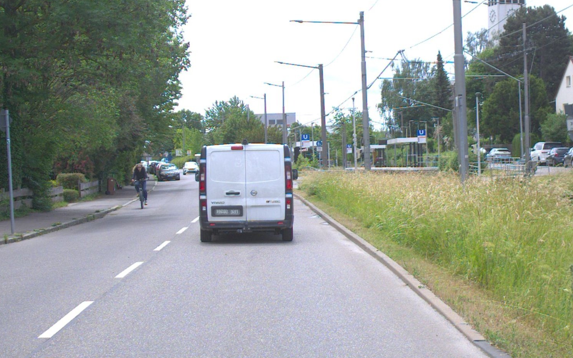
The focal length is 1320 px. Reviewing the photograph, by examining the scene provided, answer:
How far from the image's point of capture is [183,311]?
1355 cm

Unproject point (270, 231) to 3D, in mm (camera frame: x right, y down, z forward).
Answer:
(-314, 1021, 25789)

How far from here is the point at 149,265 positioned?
19.3 m

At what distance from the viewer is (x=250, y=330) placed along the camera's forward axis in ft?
39.3

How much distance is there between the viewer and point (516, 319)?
12096 mm

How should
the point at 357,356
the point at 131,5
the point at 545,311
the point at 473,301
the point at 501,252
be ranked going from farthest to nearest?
1. the point at 131,5
2. the point at 501,252
3. the point at 473,301
4. the point at 545,311
5. the point at 357,356

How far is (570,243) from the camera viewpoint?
50.1 ft

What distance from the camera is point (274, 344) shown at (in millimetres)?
11155

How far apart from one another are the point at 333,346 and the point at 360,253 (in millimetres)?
11081

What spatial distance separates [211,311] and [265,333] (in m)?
1.87

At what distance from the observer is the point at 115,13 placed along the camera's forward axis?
40.2 m

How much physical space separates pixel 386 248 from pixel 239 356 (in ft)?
37.5

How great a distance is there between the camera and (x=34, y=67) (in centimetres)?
3969

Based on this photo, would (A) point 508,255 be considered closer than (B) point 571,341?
No

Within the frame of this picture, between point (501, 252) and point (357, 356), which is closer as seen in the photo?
point (357, 356)

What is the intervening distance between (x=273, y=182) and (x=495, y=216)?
27.1 ft

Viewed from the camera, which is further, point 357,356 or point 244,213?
point 244,213

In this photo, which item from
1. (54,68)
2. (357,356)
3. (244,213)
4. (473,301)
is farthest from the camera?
(54,68)

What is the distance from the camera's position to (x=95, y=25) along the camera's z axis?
141ft

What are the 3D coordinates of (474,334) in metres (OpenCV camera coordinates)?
(1.62, 1.33, 11.41)

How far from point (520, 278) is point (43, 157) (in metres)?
32.0

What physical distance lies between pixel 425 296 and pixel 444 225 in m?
4.09

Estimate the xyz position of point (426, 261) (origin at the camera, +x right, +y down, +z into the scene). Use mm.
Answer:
(1980, 1157, 18704)
